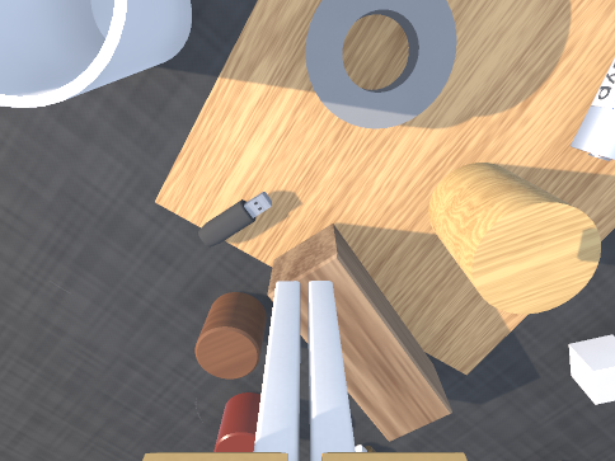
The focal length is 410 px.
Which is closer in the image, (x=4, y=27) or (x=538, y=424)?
(x=4, y=27)

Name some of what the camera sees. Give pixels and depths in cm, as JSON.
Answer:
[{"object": "plug", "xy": [234, 220], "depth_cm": 20.6}, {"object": "cylinder", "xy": [513, 238], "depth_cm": 15.3}, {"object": "block", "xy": [367, 337], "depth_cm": 20.0}, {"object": "cube", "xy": [601, 368], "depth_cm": 22.7}, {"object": "cup", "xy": [70, 33], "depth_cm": 16.2}]

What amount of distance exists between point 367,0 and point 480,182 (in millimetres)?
91

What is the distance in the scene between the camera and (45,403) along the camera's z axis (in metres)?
0.273

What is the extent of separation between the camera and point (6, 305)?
24.3 cm

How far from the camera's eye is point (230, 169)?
8.20 inches

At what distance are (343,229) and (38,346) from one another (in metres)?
0.206

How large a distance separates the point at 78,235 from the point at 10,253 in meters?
0.043

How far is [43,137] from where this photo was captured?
0.669ft

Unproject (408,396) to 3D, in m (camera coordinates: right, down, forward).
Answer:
(0.053, 0.087, 0.214)

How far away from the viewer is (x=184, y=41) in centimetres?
18.3

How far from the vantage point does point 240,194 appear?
214 millimetres

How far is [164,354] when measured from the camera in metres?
0.256

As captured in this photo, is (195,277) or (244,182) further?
(195,277)

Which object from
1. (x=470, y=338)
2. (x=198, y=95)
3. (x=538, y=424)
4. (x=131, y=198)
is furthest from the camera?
(x=538, y=424)

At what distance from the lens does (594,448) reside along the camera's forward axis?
284mm

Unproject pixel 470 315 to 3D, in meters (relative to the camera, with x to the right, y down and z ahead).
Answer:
(0.097, 0.050, 0.241)

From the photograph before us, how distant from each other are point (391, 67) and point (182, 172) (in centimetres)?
11.6
